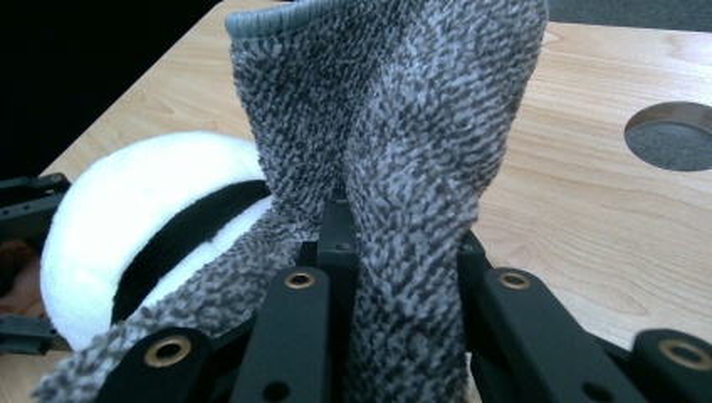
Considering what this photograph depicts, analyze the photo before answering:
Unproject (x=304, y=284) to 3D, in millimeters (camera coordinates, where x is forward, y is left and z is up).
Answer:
(69, 9, -16)

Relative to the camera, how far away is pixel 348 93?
0.303ft

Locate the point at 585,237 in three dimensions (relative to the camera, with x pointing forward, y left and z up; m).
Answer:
(0.192, -0.121, -0.019)

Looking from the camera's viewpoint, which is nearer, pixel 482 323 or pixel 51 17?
pixel 482 323

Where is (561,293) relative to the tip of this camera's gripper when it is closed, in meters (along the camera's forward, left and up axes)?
(0.070, -0.095, -0.040)

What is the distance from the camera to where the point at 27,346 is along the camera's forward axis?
185 mm

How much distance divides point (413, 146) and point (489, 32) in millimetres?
29

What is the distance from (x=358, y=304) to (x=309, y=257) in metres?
0.018

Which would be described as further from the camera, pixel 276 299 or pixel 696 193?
pixel 696 193

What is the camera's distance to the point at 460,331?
0.070 meters

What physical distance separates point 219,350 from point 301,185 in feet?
0.158

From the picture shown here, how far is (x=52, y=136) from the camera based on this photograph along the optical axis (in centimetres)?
51.7

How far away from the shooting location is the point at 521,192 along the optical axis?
8.53 inches

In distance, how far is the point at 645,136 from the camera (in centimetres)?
21.4

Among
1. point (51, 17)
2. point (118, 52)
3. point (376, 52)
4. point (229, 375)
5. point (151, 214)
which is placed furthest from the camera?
point (118, 52)

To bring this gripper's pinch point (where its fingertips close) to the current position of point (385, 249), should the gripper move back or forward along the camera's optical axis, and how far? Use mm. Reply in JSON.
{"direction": "back", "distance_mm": 43}

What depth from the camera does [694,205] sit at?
0.182m

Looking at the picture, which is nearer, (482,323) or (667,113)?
(482,323)

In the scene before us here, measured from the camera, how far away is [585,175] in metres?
0.209

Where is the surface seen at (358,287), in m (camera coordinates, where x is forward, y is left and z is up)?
(0.074, -0.001, -0.018)

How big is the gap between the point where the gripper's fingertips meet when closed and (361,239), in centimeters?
3.9

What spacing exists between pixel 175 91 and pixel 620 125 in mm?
435

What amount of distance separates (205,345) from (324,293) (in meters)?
0.021

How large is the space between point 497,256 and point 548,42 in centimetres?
17.5

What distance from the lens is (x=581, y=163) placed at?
8.39 inches

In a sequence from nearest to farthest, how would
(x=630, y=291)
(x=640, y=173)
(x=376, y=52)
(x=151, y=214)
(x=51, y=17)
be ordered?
(x=376, y=52) < (x=151, y=214) < (x=630, y=291) < (x=640, y=173) < (x=51, y=17)

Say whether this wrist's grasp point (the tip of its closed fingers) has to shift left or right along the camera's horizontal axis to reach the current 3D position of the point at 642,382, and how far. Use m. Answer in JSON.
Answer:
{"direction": "right", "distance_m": 0.034}
